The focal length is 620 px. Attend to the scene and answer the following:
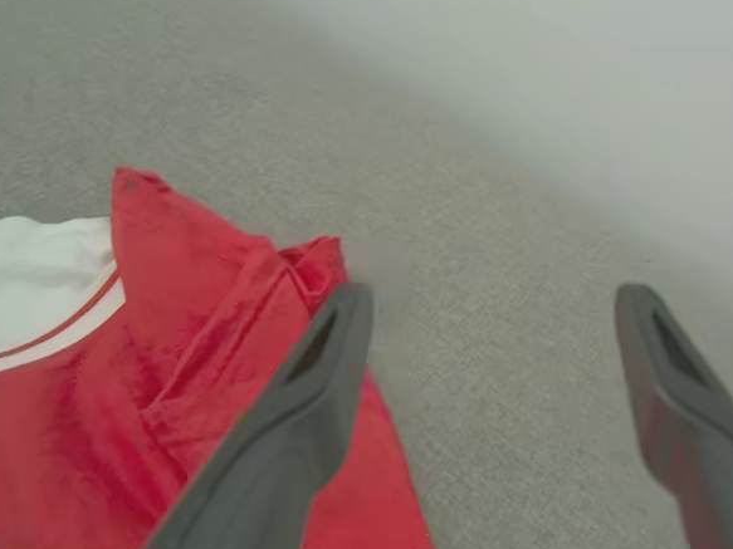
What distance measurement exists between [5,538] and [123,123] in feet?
0.88

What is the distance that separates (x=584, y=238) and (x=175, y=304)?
273mm

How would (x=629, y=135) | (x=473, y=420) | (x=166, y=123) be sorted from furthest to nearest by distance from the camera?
(x=629, y=135), (x=166, y=123), (x=473, y=420)

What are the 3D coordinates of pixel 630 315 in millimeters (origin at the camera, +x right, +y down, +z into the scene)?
(41, 7, 91)

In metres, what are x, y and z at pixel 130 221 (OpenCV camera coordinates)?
(-0.116, -0.027, 0.334)

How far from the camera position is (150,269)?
12.73 inches

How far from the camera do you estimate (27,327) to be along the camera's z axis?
1.048 feet

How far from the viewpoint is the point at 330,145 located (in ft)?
1.46

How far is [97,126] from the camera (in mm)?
424

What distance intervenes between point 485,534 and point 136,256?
214mm

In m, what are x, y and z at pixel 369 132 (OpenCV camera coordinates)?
(0.003, -0.107, 0.466)

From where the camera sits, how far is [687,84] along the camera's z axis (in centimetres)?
47.9

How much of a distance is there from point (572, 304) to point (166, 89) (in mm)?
319

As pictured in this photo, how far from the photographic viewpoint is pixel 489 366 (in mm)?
330

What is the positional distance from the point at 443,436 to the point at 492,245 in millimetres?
145

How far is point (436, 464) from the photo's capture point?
29.0cm

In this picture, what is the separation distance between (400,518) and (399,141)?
29.3cm

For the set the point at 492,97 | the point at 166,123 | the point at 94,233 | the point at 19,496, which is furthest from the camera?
the point at 492,97

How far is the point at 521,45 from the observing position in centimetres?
57.0

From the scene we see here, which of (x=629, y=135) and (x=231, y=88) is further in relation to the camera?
(x=629, y=135)

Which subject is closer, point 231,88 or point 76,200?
point 76,200

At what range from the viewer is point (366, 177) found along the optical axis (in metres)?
0.43

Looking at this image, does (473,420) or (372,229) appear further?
(372,229)
